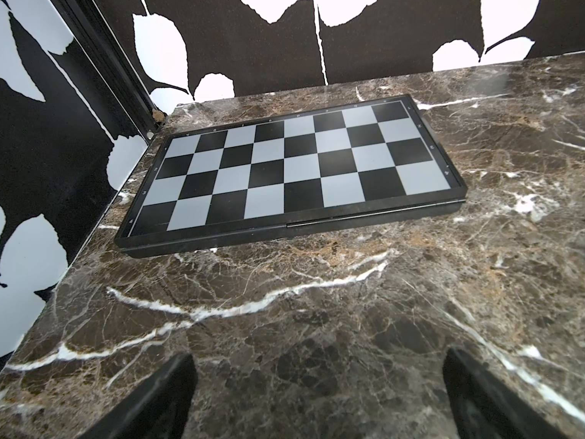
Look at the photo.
Is the chequered board at column 292, row 167 leftwards compared to the claw?
1: No
2: Yes
2
Does the TCP fall short of the chequered board at column 292, row 167 after 9 in along its heading?
1: Yes
2: No
2
Seen from my wrist camera, is the chequered board at column 292, row 167 above or below my line, and how far?
1: up 0.8 in
2: down 0.8 in
1
